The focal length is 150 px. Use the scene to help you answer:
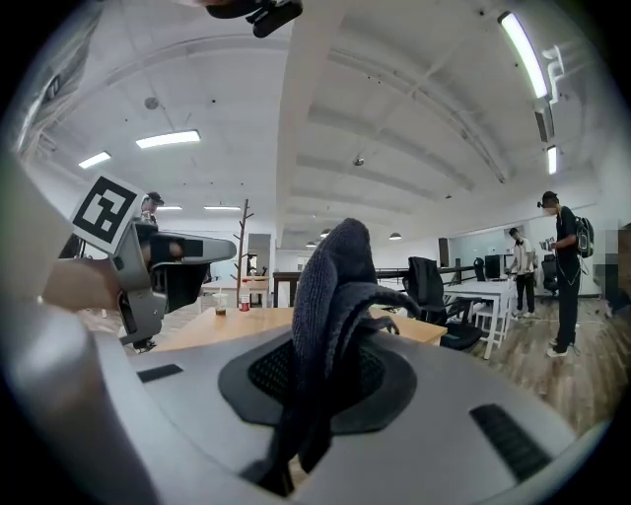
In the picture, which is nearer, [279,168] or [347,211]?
[279,168]

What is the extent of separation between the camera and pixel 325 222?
6.851m

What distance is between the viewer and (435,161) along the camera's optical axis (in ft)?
9.370

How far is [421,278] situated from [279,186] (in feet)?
7.140

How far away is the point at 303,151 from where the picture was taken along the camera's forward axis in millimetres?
3130

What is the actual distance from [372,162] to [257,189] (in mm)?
3553

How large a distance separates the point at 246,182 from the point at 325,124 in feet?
9.719

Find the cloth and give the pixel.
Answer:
(333, 296)

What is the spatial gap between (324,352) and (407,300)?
68 mm

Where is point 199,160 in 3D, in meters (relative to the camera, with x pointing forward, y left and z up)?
(2.822, 2.998, 2.296)

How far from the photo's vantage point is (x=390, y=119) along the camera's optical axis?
2046mm

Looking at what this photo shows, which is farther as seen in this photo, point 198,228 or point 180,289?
point 198,228

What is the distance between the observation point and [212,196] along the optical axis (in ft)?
14.661

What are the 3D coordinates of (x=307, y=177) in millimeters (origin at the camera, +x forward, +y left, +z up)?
(4070, 334, 2160)

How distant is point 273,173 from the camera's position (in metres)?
3.806

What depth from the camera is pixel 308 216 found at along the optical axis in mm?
6284

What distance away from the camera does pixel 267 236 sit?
567.9 centimetres

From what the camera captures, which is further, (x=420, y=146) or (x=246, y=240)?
(x=246, y=240)
